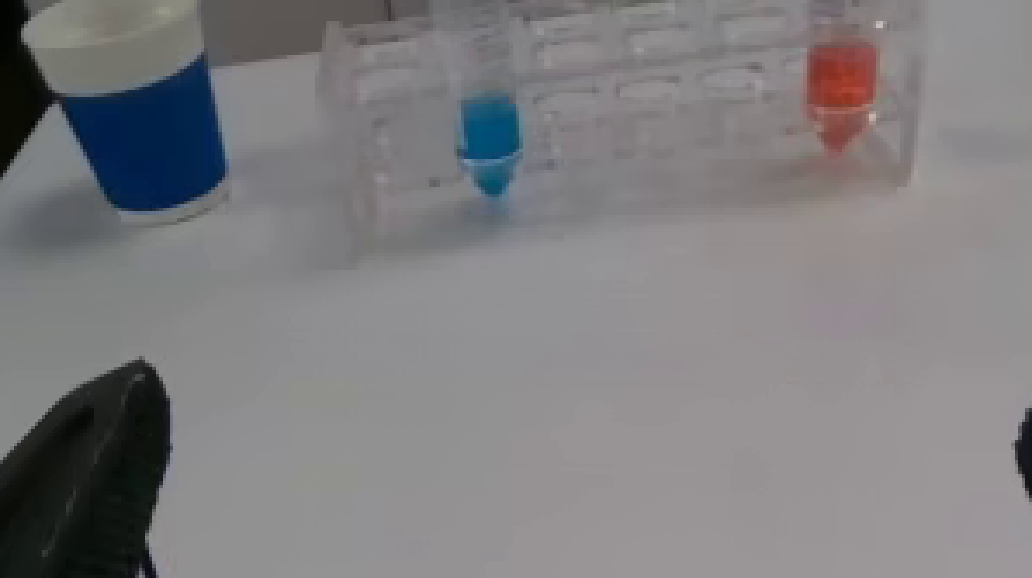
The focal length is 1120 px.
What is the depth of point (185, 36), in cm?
47.9
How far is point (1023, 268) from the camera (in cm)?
40.9
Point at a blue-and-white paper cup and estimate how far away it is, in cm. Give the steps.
Position in the image: (119, 53)
Opposite edges: (67, 115), (210, 92)
Apparent size = √((210 − 67)² + (115 − 92)²) = 145 px
Physical size ≈ 6.3 cm
Depth = focal length × physical size / apparent size = 1120 × 6.3 / 145 = 48.7 cm
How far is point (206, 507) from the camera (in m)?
0.371
